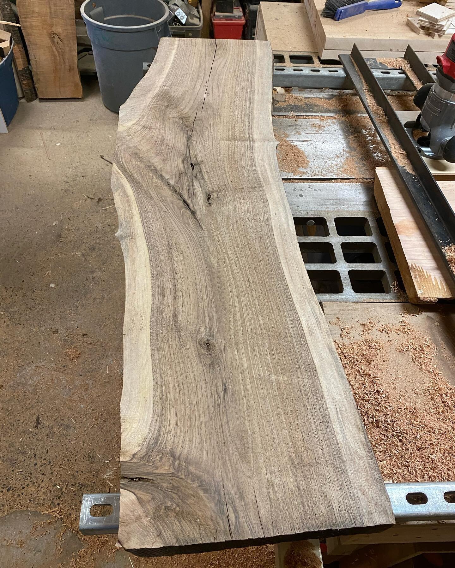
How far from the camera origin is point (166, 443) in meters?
0.66

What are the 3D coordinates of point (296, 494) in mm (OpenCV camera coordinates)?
(103, 314, 617)

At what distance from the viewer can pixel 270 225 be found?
1002 millimetres

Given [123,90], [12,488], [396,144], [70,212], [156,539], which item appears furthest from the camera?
[123,90]

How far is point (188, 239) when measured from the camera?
964mm

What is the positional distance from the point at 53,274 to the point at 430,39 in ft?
6.83

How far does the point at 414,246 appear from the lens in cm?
102

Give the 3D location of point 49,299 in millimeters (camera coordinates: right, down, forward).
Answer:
(-914, 80, 2131)

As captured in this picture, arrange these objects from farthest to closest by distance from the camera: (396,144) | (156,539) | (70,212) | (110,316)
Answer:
(70,212) → (110,316) → (396,144) → (156,539)

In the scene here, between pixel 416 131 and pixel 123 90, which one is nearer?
pixel 416 131

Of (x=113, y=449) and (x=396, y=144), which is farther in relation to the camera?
(x=113, y=449)

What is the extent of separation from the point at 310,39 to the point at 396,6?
424mm

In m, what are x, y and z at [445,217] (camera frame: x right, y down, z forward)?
(0.54, -0.17, 1.03)

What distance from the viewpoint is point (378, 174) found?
118cm

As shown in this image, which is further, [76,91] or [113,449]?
[76,91]

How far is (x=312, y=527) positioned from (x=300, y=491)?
48 millimetres

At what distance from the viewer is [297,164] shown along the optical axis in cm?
130

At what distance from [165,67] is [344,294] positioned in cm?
109

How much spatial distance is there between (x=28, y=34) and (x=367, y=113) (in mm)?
2602

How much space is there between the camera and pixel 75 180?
271cm

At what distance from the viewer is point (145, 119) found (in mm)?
1291

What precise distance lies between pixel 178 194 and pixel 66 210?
5.62 ft

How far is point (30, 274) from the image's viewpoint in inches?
87.4
